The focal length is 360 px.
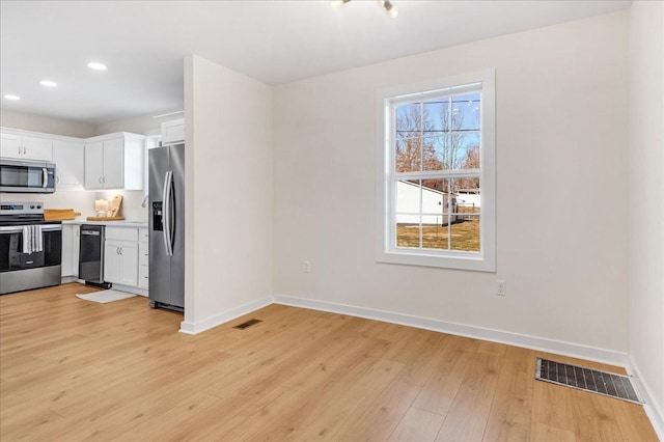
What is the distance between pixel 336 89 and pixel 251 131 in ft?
3.41

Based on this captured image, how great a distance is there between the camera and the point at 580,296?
2750 millimetres

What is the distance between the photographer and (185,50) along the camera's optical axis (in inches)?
126

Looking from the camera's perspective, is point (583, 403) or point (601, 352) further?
point (601, 352)

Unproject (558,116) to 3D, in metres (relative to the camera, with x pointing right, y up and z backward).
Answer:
(1.78, 0.82, -2.80)

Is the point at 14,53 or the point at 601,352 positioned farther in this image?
the point at 14,53

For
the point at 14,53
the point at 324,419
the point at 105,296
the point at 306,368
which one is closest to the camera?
the point at 324,419

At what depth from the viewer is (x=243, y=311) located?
12.6 ft

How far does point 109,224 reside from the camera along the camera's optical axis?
197 inches

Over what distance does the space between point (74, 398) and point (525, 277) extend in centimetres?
329

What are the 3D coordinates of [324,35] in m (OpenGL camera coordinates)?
(-0.06, 1.54, -2.98)

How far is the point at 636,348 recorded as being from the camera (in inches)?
94.0

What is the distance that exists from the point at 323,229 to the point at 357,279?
664 millimetres

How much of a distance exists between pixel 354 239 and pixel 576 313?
2003 mm

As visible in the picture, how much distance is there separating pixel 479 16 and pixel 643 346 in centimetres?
249

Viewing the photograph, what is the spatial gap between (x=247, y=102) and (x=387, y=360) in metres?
2.97

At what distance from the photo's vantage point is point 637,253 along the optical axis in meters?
2.34

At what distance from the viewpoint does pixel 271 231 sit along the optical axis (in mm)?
4293

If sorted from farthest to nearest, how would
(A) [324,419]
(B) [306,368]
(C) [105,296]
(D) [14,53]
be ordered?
(C) [105,296], (D) [14,53], (B) [306,368], (A) [324,419]

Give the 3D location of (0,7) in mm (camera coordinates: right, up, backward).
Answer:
(-2325, 1495, -2508)

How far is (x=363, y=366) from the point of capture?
102 inches

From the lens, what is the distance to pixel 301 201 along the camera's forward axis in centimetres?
410

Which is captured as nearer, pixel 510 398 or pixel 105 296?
pixel 510 398
